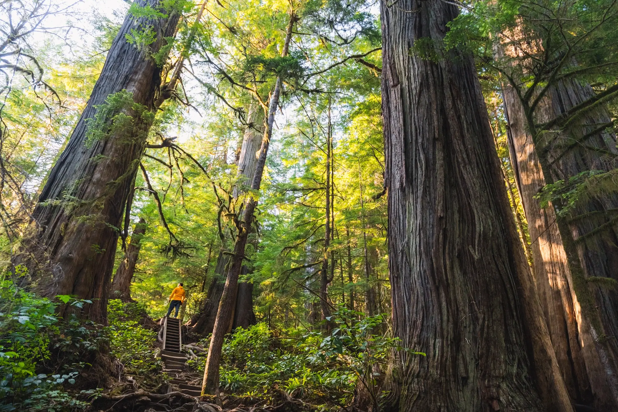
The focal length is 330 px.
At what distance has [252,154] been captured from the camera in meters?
11.5

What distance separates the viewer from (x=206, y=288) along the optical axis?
47.2 ft

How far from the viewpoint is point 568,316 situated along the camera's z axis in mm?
4047

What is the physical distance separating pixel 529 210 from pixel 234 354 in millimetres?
6788

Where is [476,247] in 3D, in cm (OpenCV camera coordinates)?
(152, 38, 304)

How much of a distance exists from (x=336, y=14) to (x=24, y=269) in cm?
609

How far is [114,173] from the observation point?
16.9ft

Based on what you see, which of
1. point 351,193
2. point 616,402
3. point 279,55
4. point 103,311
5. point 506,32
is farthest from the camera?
point 351,193

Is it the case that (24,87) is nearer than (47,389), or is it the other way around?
(47,389)

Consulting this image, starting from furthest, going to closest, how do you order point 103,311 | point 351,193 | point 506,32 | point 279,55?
point 351,193 → point 279,55 → point 103,311 → point 506,32

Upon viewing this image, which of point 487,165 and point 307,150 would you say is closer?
point 487,165

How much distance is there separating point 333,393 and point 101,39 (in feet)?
28.4

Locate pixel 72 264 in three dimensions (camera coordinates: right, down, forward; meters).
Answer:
(-3.26, 0.81, 4.41)

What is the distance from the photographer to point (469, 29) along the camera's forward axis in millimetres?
3348

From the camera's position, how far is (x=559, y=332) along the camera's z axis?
160 inches

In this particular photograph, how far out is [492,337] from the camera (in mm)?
2728

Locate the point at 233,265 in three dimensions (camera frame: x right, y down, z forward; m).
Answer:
(-1.38, 1.08, 5.87)

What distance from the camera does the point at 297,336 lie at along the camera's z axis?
801 centimetres

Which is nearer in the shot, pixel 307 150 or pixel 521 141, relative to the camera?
pixel 521 141

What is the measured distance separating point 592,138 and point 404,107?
2.59 m

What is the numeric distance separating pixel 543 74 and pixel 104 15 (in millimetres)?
8326

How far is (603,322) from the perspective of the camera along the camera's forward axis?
3.57m

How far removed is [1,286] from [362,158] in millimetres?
7809
